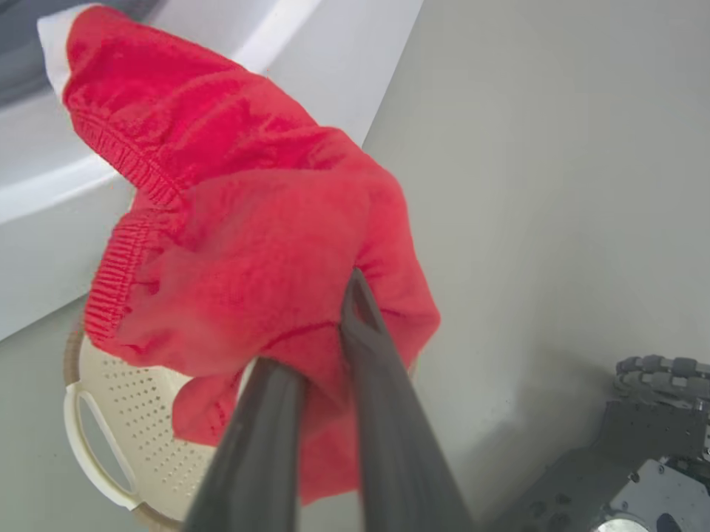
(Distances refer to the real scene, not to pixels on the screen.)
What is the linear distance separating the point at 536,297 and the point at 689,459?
0.244 meters

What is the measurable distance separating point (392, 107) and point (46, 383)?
625mm

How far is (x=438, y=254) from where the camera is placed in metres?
0.549

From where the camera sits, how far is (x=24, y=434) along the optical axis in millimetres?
418

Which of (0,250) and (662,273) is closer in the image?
(0,250)

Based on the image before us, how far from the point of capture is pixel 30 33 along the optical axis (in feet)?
0.603

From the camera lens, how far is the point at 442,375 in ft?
1.682

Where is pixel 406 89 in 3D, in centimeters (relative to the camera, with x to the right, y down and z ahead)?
(8.5, -29.8, 61.0)

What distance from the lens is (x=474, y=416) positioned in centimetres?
50.8

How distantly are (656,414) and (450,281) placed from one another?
0.930 ft

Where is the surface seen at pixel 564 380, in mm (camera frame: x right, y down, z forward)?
(296, 162, 537)

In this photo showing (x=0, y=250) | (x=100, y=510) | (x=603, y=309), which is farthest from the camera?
(x=603, y=309)

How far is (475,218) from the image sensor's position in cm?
57.1

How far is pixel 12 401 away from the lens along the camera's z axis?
42.2cm

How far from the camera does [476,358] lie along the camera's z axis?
0.525m

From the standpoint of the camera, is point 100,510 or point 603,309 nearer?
point 100,510

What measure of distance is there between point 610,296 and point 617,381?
5.04 inches
